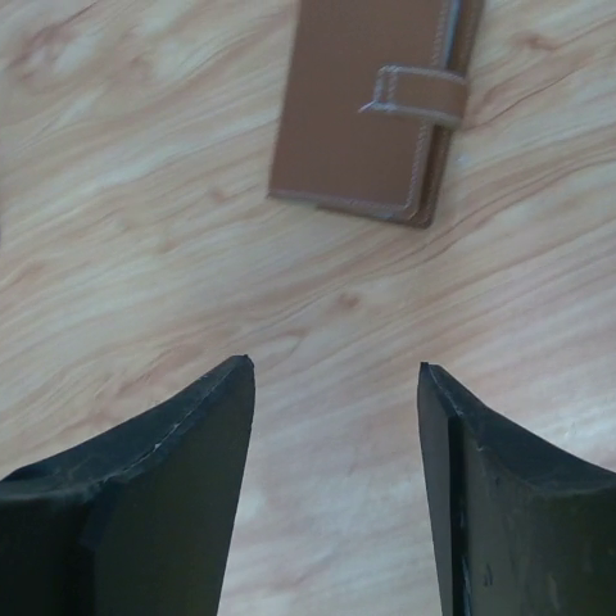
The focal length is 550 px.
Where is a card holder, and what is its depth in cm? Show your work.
Location: (374, 108)
Edge pixels: (286, 85), (462, 115)
Size in the image = √((462 - 286)² + (115 - 85)²) = 179 px
True size ≈ 8.1 cm
Distance from the camera = focal length · true size / size in the image = 550 · 8.1 / 179 = 24.9 cm
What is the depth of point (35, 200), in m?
0.29
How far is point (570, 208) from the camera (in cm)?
24.3
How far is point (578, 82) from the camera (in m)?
0.24
